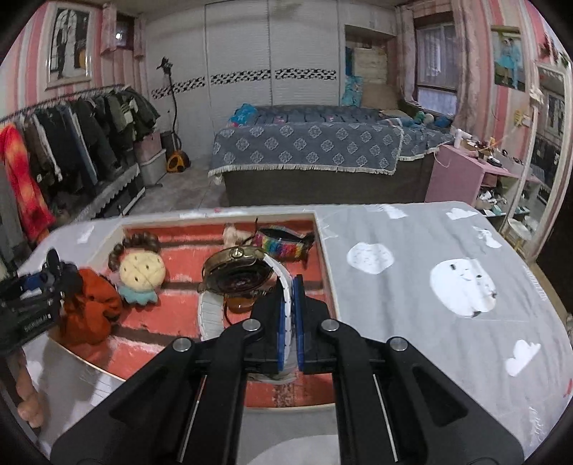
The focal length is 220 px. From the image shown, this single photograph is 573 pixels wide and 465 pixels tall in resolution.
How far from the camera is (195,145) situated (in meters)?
3.150

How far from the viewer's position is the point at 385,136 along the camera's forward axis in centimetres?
135.8

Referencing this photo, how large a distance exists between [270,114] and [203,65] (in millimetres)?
1361

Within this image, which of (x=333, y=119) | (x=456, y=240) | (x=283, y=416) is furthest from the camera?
(x=333, y=119)

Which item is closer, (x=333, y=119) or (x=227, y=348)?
(x=227, y=348)

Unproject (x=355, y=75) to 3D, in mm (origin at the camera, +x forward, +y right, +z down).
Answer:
(2773, 1100, -2403)

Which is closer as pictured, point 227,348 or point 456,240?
point 227,348

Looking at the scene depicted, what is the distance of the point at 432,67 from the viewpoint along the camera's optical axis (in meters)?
1.992

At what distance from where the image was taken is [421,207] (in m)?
0.361

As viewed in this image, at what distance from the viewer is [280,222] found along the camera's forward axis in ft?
1.027

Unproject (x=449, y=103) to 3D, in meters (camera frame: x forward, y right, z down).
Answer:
(1.930, 2.113, -1.605)

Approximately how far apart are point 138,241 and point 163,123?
3.490 m

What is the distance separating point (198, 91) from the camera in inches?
105.86

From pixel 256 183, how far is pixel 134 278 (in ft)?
4.421

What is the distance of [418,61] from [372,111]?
1.206 m

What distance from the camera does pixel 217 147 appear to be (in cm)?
130.5

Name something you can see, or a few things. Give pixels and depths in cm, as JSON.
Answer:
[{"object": "gold watch", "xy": [236, 271], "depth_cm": 11.6}]

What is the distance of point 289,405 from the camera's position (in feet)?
0.444
